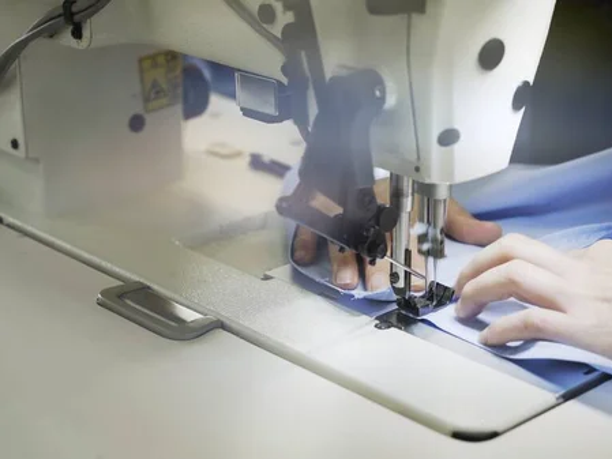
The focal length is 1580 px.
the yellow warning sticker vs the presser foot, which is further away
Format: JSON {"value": "yellow warning sticker"}
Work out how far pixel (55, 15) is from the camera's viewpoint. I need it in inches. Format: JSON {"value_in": 36.4}
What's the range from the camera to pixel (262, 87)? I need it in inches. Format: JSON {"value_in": 34.1}
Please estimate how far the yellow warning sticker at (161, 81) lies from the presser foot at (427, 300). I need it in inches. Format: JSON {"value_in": 10.8}
